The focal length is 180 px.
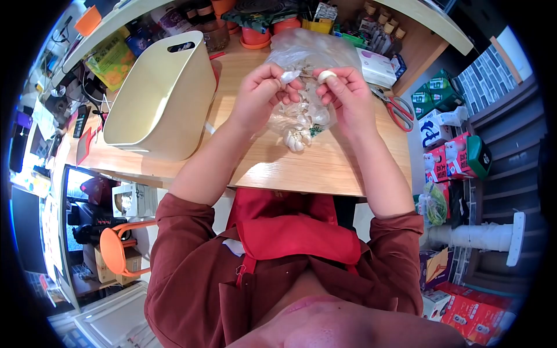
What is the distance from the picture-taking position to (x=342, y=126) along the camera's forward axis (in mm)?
280

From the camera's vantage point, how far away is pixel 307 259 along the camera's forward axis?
0.246 m

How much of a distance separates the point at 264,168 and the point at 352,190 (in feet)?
0.597

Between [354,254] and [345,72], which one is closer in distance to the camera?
[345,72]

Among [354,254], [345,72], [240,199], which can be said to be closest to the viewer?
[345,72]

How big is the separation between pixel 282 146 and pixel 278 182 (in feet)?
0.234

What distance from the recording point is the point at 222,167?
28.3 cm

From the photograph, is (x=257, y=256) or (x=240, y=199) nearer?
(x=257, y=256)

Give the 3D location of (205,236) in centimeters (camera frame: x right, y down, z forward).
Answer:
(-11.9, 9.5, 25.4)

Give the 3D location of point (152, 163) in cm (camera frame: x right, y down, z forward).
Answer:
(-30.4, -3.4, 34.4)

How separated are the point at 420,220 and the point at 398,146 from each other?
0.184 metres

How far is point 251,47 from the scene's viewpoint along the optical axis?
388 millimetres

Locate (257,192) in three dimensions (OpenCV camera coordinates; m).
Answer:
(-0.073, 0.050, 0.572)

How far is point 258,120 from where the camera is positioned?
0.253m

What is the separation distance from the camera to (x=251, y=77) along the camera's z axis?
215mm

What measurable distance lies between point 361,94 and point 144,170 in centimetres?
47.7

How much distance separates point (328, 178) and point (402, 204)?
0.156 metres

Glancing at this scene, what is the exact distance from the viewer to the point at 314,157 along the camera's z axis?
349 millimetres

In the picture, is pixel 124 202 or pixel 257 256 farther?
pixel 124 202

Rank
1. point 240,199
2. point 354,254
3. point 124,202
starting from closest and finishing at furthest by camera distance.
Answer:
point 354,254 → point 240,199 → point 124,202

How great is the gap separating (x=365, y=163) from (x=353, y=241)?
0.145 m

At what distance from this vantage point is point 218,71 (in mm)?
381

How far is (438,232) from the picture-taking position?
0.898 m
